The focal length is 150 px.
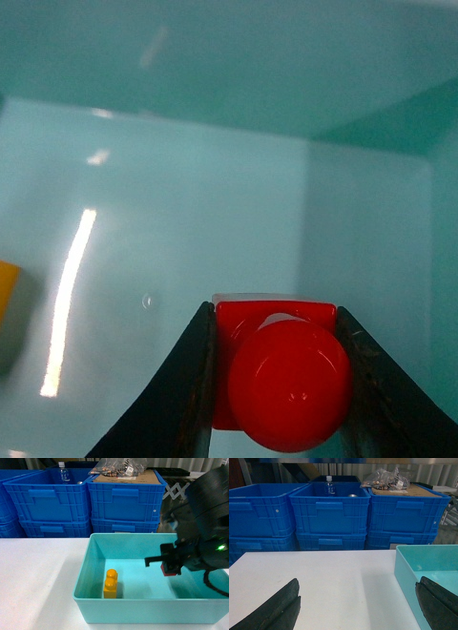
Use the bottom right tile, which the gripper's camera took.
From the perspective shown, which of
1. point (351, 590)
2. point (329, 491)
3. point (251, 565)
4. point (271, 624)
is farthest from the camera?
point (329, 491)

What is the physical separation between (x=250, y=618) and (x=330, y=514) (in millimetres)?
534

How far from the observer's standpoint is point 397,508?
1.944 feet

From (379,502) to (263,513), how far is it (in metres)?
0.447

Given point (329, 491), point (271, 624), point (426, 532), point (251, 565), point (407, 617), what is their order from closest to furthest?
point (271, 624), point (407, 617), point (251, 565), point (426, 532), point (329, 491)

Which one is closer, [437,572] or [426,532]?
[437,572]

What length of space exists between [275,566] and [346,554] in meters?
0.262

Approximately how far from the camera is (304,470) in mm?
1265

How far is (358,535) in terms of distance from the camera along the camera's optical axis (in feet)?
2.027

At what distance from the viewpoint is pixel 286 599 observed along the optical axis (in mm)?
81

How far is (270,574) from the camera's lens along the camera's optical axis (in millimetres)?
473

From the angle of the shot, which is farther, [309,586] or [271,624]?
[309,586]

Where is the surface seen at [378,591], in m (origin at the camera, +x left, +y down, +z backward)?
(-0.087, 0.124, -0.407)

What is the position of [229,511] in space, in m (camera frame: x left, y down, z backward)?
(0.434, -0.133, -0.533)

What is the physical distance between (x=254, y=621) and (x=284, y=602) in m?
0.017

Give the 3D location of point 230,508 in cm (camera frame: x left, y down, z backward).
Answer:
(41.8, -14.1, -51.8)

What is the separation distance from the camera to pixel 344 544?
0.640 m

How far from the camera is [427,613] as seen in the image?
0.093 metres

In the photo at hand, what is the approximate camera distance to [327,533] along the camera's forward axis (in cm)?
61.9

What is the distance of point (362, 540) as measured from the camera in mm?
632

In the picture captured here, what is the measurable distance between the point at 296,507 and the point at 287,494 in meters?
0.057

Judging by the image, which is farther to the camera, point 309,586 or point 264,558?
point 264,558

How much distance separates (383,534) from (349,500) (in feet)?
0.730
